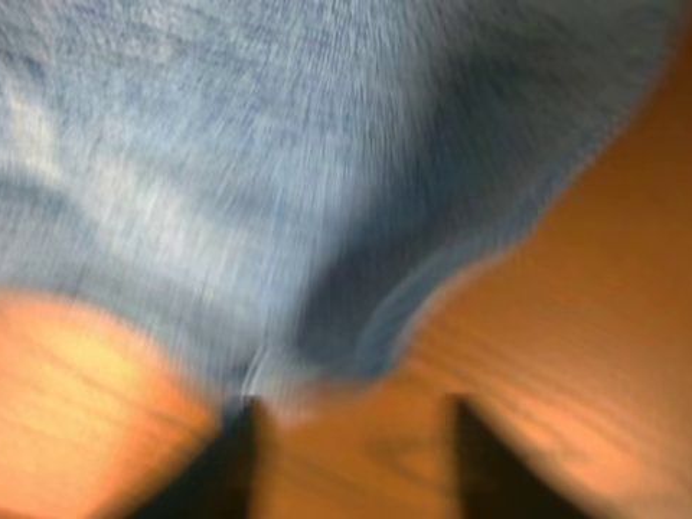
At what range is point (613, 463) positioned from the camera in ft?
0.792

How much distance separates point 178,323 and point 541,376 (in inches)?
6.17

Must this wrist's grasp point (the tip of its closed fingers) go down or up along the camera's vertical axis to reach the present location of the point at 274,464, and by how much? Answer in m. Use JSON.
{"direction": "down", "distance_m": 0.068}

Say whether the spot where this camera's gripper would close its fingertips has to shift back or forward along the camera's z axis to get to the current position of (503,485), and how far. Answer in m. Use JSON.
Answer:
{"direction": "back", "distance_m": 0.032}

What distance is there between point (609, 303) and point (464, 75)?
11.2 centimetres

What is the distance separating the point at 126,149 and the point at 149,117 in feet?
0.044

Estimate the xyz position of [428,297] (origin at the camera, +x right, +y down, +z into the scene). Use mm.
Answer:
(32, 15, 183)

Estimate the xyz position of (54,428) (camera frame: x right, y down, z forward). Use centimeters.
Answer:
(-13.4, 7.8, 21.4)

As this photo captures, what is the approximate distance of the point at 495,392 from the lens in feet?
0.693

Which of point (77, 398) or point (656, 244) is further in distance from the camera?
point (77, 398)

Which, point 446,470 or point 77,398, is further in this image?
point 446,470

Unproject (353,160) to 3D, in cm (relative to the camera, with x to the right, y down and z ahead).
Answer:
(0.3, -3.2, 15.3)

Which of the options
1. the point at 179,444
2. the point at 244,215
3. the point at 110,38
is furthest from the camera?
the point at 179,444

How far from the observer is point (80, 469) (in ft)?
0.751

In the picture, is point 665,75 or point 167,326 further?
point 167,326

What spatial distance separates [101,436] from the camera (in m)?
0.217

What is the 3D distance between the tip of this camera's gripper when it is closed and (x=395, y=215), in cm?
8.7

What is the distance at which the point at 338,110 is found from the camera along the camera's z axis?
0.145m

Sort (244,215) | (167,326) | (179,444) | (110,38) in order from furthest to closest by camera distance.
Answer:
(179,444), (167,326), (244,215), (110,38)

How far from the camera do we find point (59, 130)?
0.473 feet

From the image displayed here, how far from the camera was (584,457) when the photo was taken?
0.780ft

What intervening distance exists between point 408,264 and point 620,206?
0.256 feet

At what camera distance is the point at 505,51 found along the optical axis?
0.450ft

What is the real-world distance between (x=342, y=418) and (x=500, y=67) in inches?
6.30

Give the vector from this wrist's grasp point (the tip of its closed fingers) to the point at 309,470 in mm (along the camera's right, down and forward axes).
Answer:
(-19, 72, 140)

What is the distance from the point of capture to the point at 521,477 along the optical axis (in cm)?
6.3

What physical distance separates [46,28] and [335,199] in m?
0.096
